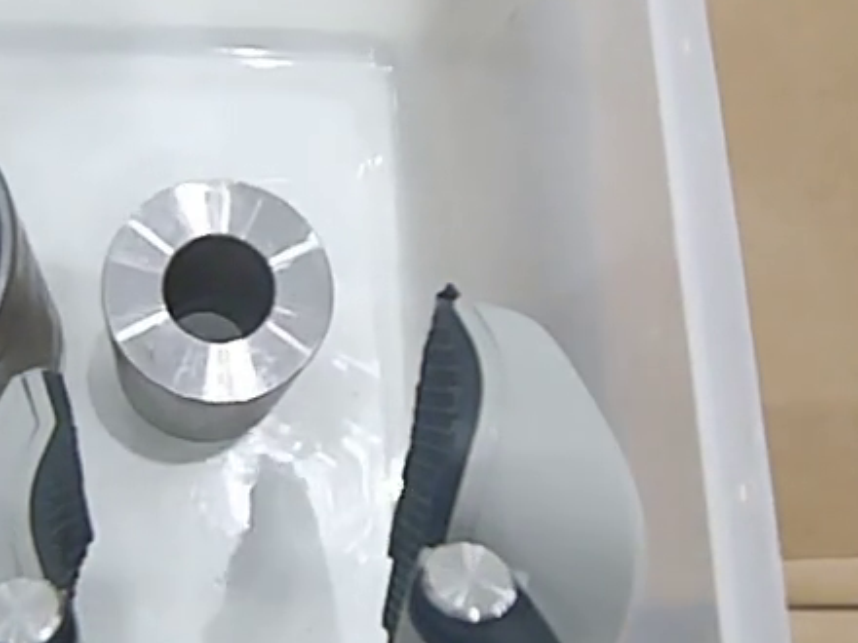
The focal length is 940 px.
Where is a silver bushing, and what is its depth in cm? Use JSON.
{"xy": [217, 306], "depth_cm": 16.5}
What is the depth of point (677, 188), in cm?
11.6
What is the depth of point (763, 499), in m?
0.108
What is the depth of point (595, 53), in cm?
13.6
